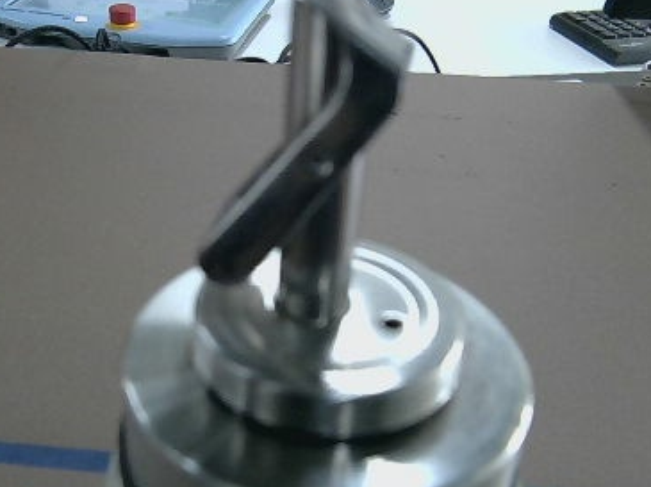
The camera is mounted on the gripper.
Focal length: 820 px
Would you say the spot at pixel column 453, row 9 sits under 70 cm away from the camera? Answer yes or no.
No
